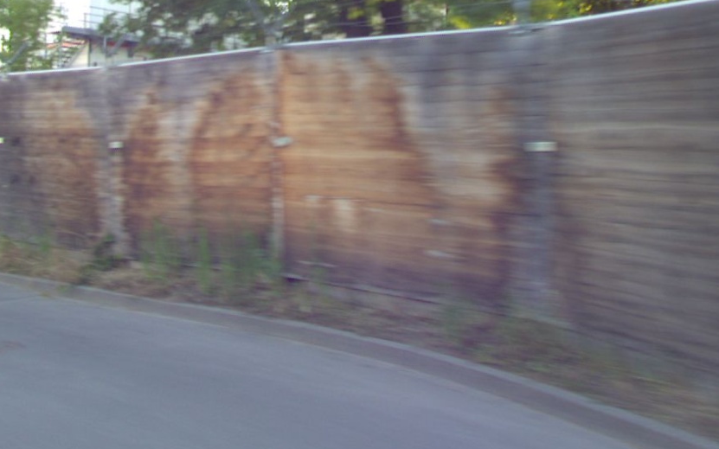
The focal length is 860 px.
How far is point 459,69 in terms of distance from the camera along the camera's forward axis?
21.7 ft

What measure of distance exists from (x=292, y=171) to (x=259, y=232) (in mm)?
727

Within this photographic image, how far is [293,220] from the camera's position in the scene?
305 inches

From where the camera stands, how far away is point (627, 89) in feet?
18.6

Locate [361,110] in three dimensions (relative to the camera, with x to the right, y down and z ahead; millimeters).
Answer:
(8, -922, 7195)

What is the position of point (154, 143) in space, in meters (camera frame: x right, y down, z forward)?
(-2.12, -0.80, 8.70)

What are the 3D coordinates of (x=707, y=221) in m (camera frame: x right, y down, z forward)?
(1.95, -0.04, 5.34)

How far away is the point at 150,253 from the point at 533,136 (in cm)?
427

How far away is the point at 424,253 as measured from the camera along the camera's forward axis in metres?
7.00

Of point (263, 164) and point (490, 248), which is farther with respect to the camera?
point (263, 164)

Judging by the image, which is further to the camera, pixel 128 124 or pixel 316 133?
pixel 128 124

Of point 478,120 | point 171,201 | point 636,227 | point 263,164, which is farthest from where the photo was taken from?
point 171,201

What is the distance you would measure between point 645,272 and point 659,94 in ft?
3.44

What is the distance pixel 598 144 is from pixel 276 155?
2.94 m

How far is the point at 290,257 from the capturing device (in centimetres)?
782

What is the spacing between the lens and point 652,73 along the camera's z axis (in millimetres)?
5573

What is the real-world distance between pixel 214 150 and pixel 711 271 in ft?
14.9

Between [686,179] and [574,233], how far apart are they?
95cm

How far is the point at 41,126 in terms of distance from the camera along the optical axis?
9.85 m

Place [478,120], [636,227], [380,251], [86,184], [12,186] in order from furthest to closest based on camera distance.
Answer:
[12,186] > [86,184] > [380,251] > [478,120] > [636,227]

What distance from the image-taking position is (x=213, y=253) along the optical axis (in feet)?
26.9

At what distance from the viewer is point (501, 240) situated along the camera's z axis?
6.59m

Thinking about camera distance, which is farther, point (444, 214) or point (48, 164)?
point (48, 164)
